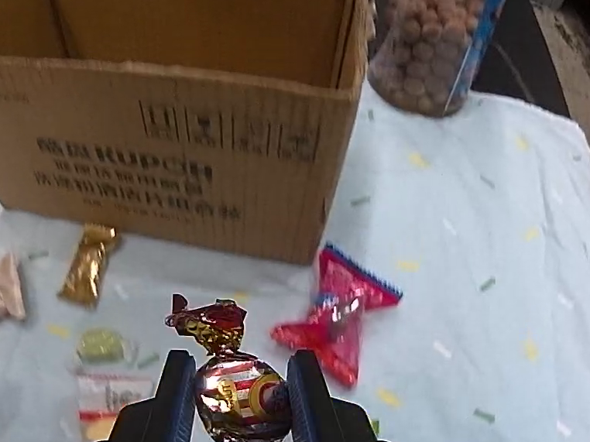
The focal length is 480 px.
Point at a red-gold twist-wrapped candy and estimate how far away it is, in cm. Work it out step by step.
Position in the image: (240, 392)
Edge pixels: (201, 420), (279, 376)
Span in the image = √((279 − 201)² + (420 − 376)²) = 90 px
Physical span ≈ 2.2 cm
Distance from the camera = focal length × physical span ÷ span in the image = 480 × 2.2 ÷ 90 = 11.7 cm
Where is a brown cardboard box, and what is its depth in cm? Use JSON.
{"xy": [162, 88], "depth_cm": 19.8}
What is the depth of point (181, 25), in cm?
33.3
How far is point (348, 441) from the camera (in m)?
0.080
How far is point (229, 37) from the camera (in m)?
0.335
